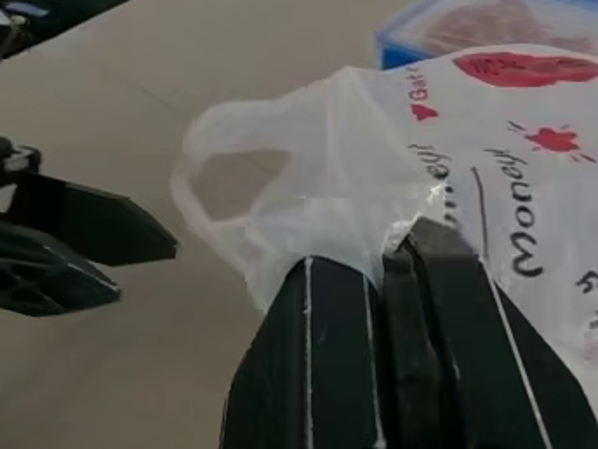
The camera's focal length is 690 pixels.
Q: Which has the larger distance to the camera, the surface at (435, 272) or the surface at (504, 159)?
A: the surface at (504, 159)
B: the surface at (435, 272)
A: A
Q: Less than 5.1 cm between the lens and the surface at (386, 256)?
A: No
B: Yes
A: A
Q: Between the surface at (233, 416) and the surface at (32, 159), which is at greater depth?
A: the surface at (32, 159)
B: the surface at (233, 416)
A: A
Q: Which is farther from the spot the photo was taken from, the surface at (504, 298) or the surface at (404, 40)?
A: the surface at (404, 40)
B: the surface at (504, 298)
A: A
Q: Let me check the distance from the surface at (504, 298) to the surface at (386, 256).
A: 1.6 cm
